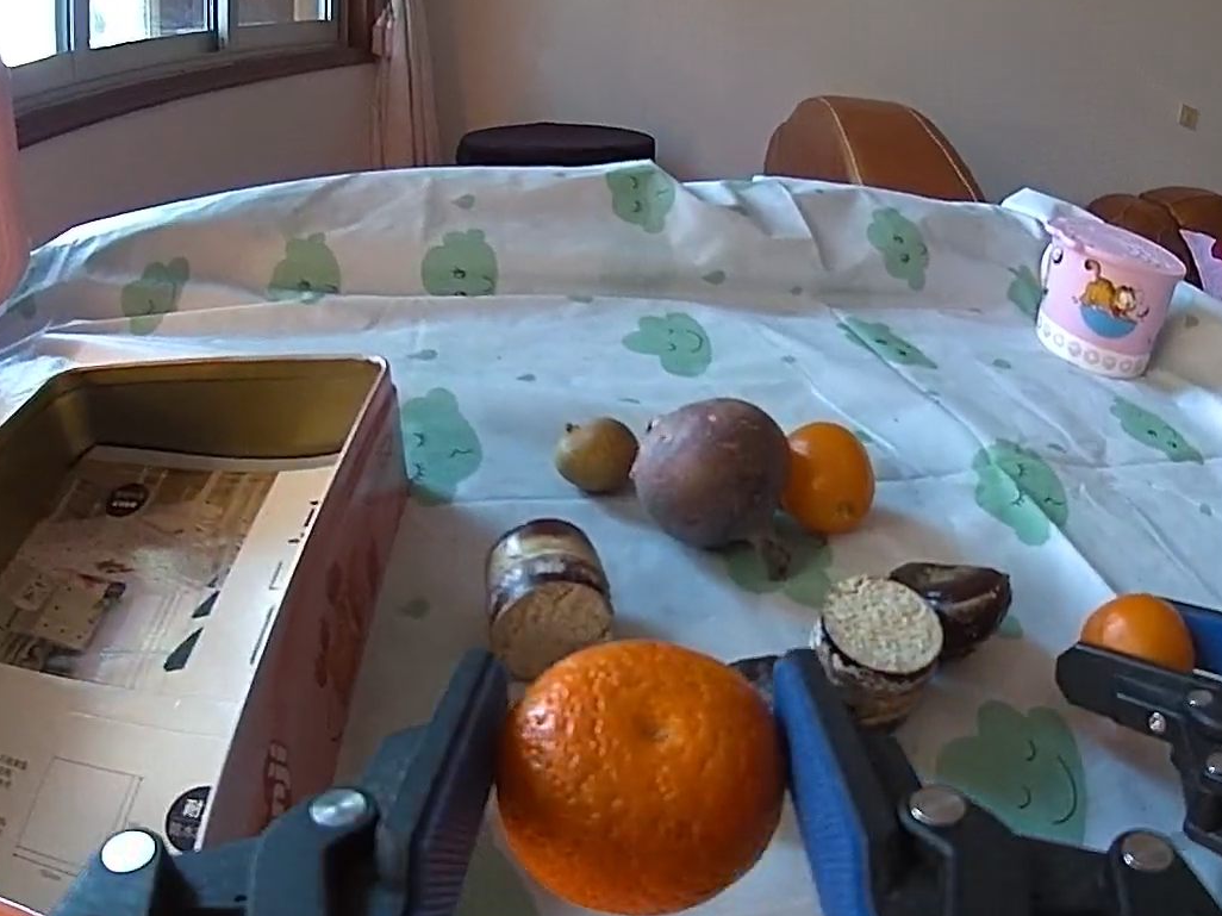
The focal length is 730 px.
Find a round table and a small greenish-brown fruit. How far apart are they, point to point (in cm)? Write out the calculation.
Round table: at (897, 290), depth ≈ 43.9 cm
Small greenish-brown fruit: at (597, 454), depth ≈ 24.5 cm
Offset in the image plane ≈ 21.5 cm
Depth offset = 43.9 − 24.5 = 19.4 cm
Total distance = √(offset in the image plane² + depth offset²) = √(21.5² + 19.4²) = 29.0 cm
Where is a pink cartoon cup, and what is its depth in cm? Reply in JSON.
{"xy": [1107, 305], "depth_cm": 37.3}
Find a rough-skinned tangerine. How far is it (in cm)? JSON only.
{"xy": [642, 777], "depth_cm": 9.3}
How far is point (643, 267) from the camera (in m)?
0.41
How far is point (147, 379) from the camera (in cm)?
22.7
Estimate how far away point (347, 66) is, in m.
1.80
